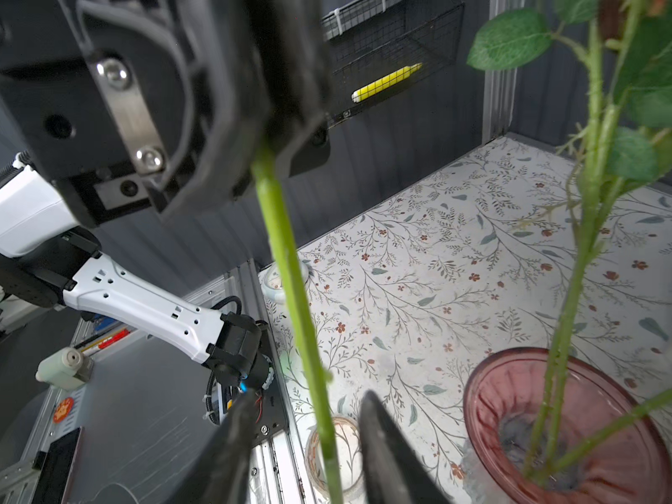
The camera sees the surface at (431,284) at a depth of 53.7 cm.
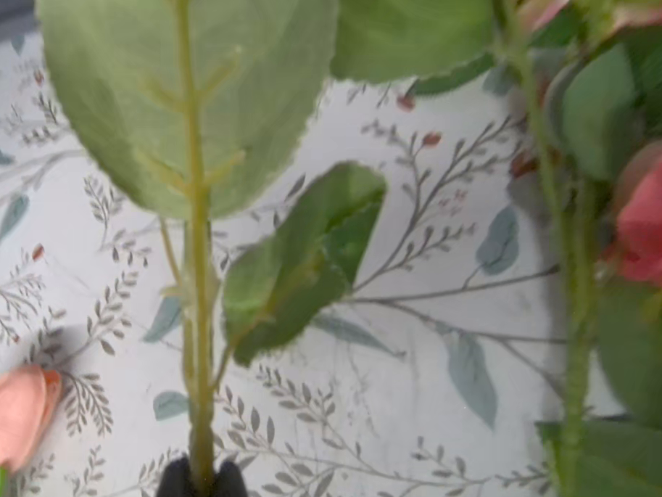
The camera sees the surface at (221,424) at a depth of 21.2 cm.
